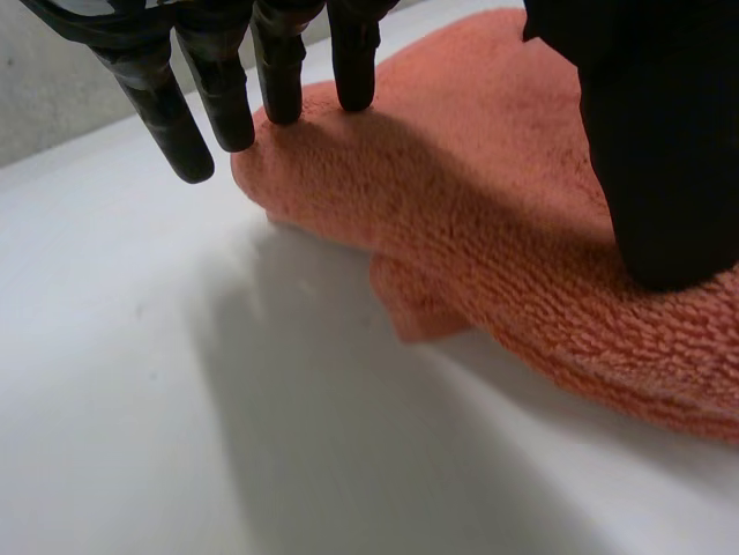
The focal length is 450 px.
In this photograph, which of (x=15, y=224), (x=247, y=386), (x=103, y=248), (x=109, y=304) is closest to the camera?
(x=247, y=386)

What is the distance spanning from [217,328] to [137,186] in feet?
0.723

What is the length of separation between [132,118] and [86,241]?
1.086ft

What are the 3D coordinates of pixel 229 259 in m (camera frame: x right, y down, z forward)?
(-0.091, -0.014, 0.291)

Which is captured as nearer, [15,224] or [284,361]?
[284,361]

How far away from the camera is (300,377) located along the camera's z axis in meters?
0.215

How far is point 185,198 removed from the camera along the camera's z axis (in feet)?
1.191

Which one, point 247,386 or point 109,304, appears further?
point 109,304

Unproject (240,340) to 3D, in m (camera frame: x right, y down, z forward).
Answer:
(-0.068, 0.031, 0.238)

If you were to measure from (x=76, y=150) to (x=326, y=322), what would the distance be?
46.5 cm

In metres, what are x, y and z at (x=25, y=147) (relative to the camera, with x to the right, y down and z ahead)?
(-0.441, -0.171, 0.574)

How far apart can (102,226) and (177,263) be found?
103mm

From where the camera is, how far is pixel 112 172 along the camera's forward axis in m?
0.434

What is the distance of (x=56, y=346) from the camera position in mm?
256

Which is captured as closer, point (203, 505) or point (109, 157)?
point (203, 505)

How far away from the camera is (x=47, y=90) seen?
1.839 ft

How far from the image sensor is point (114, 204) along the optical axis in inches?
14.86

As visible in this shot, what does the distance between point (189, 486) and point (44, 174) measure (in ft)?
1.479

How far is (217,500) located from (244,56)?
2.078 ft

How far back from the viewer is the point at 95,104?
1.933ft

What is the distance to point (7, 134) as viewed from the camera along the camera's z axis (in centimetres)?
56.1

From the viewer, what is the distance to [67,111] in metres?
0.579

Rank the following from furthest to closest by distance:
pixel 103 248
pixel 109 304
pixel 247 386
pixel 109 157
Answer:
1. pixel 109 157
2. pixel 103 248
3. pixel 109 304
4. pixel 247 386
